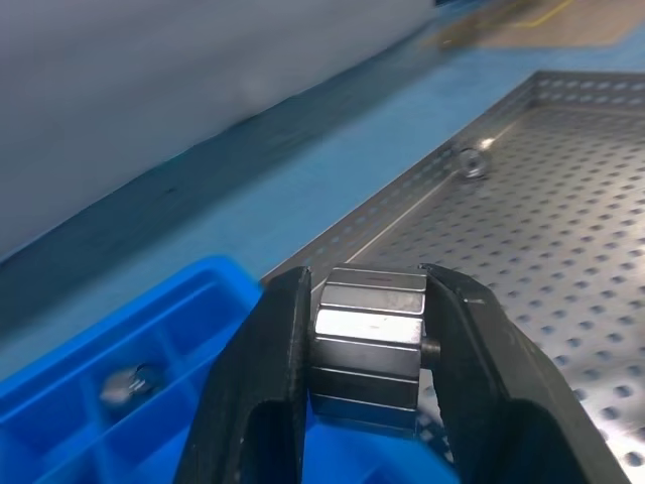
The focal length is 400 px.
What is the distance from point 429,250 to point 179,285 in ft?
0.630

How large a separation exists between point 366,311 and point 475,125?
378mm

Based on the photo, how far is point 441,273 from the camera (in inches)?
3.49

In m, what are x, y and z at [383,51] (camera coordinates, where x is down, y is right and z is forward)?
(-0.392, 0.122, 0.809)

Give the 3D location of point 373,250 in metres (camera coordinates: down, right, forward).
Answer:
(0.007, 0.042, 0.336)

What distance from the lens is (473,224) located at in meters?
0.329

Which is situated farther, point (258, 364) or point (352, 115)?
point (352, 115)

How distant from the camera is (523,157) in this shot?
38.2cm

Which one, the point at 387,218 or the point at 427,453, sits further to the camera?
the point at 387,218

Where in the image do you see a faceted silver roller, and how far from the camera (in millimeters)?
(367, 343), 76 millimeters

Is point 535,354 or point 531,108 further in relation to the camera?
point 531,108

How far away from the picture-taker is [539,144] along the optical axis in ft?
1.282

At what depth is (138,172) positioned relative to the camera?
57.7 cm

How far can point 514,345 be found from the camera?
0.065 m

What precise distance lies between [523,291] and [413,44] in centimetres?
68.1

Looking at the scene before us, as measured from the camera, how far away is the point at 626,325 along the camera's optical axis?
8.88 inches

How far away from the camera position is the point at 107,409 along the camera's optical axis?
25.0 centimetres

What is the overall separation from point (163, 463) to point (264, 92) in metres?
0.591
